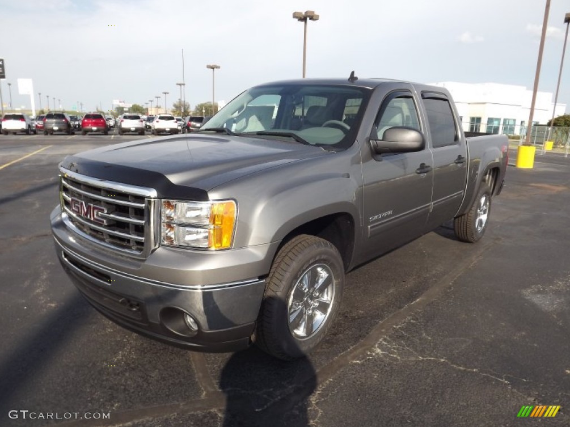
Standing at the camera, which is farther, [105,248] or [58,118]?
[58,118]

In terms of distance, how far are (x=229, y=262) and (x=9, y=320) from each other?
2.27m

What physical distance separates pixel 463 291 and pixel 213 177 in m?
2.92

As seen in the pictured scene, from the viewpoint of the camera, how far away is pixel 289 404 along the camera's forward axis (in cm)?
255

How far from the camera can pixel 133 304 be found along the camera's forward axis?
2.52 meters

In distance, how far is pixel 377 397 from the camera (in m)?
2.61

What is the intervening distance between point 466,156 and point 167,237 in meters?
3.71

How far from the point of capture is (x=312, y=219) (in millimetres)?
2783

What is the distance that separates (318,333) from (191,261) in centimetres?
121

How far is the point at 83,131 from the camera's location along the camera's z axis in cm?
3255

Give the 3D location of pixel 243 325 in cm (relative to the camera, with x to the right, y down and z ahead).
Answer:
(-23, 63, 250)

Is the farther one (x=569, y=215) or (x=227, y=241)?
(x=569, y=215)

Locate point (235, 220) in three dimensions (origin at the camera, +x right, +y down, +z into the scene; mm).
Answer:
(-264, 36, 2365)

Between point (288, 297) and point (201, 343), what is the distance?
1.92 feet

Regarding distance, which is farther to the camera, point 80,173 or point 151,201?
point 80,173

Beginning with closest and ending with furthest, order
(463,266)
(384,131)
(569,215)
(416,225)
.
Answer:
(384,131) < (416,225) < (463,266) < (569,215)

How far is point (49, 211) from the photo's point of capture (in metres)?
7.13

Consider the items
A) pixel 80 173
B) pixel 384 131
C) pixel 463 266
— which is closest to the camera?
pixel 80 173

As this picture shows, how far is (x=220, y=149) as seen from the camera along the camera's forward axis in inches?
121

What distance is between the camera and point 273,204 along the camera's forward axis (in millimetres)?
2502

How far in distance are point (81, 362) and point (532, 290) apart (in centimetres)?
404

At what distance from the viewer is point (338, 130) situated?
11.2ft

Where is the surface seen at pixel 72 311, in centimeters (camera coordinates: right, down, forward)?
(-176, 81, 367)
